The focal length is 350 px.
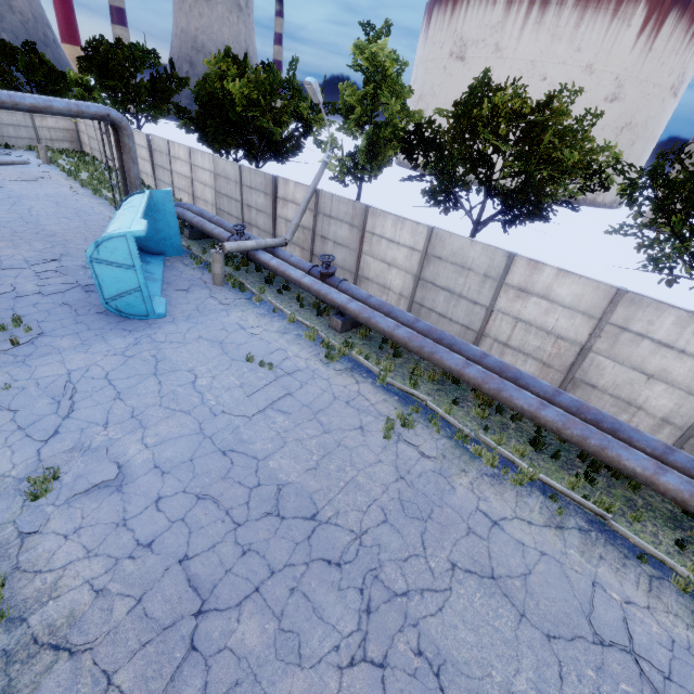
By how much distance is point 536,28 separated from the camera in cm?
5681

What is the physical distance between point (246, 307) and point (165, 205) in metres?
6.22

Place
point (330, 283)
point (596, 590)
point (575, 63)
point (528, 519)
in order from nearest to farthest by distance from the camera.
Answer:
point (596, 590) → point (528, 519) → point (330, 283) → point (575, 63)

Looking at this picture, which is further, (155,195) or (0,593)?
(155,195)

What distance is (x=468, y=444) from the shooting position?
8570 mm

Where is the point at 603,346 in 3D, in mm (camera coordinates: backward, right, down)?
(-9570, 7073, -15)

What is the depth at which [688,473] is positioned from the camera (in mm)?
7426

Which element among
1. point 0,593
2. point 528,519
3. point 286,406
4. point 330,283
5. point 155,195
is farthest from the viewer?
point 155,195

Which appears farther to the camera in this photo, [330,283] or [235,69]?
[235,69]

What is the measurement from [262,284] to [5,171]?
24250 mm

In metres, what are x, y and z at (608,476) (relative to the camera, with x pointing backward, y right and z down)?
(-8.45, 6.38, 3.16)

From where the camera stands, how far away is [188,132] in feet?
94.5

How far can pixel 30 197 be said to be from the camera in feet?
66.0

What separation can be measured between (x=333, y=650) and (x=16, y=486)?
6.03 meters

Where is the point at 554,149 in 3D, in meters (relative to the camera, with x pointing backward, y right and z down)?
(-12.22, 7.31, -6.97)

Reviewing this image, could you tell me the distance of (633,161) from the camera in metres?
68.0

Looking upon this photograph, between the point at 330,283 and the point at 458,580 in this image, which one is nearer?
the point at 458,580

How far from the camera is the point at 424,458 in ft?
26.5

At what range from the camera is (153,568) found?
5.34 m

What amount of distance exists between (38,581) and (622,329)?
1304 centimetres

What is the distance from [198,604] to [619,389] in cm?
1103

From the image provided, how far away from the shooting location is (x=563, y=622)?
5.60 m

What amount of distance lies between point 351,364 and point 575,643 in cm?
756
